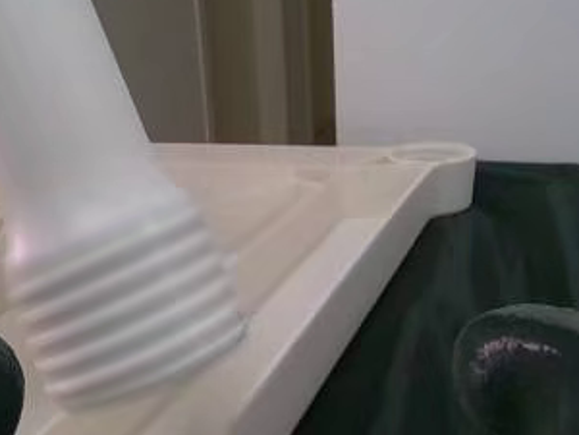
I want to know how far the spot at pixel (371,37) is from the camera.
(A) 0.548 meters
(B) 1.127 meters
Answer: (A)
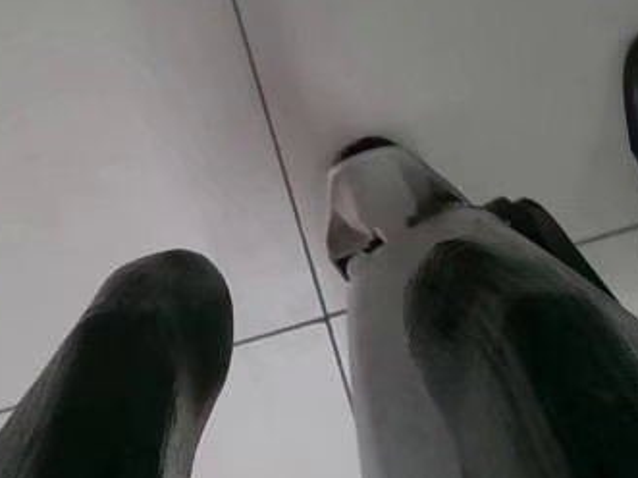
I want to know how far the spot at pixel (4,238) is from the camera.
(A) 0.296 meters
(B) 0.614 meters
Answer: (B)
